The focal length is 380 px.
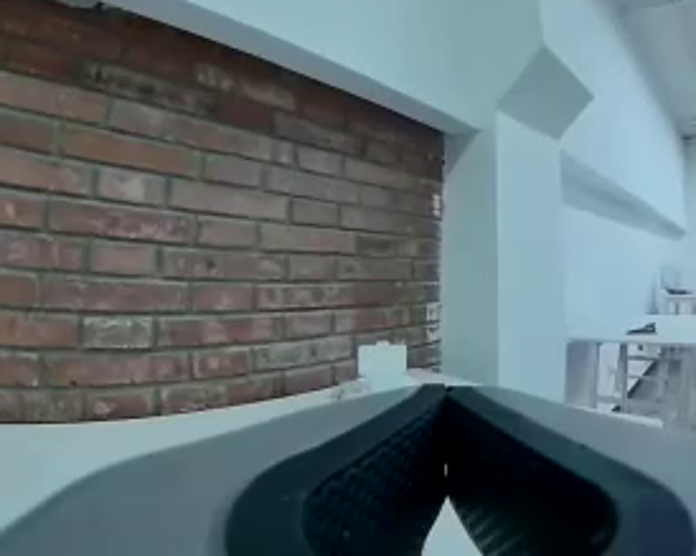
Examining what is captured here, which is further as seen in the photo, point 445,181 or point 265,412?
point 445,181

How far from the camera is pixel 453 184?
1005mm

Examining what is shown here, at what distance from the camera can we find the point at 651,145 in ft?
7.706

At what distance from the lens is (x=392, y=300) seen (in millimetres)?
948

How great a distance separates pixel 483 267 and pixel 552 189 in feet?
1.356

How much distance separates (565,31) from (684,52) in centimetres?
314.6

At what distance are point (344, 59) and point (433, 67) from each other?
271 millimetres

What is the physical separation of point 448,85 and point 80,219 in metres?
0.820

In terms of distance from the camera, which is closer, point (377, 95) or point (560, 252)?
point (377, 95)

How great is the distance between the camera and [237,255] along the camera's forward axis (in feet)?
2.345

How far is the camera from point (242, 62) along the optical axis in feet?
2.228

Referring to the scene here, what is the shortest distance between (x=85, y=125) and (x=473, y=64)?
0.914 metres

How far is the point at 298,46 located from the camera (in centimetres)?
60.6

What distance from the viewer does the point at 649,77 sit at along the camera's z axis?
2.534m

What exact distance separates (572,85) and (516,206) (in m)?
0.428

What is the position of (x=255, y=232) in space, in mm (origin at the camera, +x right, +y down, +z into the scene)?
(-177, -83, 734)

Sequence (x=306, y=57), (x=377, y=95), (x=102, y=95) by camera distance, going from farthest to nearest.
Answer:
(x=377, y=95), (x=306, y=57), (x=102, y=95)

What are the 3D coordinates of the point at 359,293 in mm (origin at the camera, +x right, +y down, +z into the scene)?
(25, 35, 887)

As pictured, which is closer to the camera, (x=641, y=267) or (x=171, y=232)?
(x=171, y=232)

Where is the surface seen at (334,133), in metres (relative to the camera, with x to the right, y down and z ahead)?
(-0.039, -0.318, 0.817)

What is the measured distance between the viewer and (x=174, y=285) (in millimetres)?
652

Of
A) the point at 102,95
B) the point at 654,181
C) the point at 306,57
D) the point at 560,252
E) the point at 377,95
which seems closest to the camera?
the point at 102,95

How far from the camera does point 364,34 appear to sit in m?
0.679
